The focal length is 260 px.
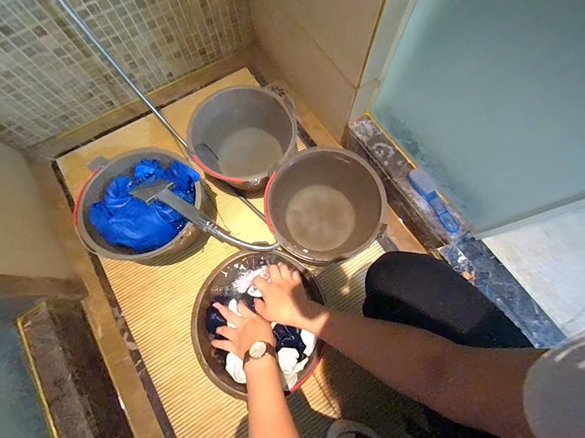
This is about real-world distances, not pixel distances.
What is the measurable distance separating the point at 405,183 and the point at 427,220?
112mm

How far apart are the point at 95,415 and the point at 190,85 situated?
1.017 m

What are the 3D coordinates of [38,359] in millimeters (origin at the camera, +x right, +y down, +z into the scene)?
(-579, 320, 585)

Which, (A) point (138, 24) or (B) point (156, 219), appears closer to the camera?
(B) point (156, 219)

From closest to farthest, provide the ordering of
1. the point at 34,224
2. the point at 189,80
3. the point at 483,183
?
the point at 483,183 → the point at 34,224 → the point at 189,80

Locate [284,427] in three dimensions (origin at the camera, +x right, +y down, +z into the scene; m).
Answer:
(-0.011, 0.296, 0.364)

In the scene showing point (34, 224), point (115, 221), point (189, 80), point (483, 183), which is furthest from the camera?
point (189, 80)

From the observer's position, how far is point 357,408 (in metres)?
0.627

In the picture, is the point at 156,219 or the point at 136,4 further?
the point at 136,4

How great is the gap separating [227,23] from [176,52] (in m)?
0.201

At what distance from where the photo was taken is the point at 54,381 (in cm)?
57.3

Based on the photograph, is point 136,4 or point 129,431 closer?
point 129,431

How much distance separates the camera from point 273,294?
1.581ft

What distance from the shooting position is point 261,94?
70.1 cm

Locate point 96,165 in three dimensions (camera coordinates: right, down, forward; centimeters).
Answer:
(-46.8, -12.8, 61.1)

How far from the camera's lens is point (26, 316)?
59.4 centimetres

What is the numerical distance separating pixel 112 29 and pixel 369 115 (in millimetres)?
756

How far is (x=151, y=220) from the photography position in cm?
57.9

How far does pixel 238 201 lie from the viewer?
79.1 cm

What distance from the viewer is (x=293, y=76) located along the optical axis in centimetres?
87.2

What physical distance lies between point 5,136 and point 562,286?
1.669m

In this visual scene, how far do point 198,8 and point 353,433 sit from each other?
4.032 ft

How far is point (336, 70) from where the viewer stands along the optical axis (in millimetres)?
667
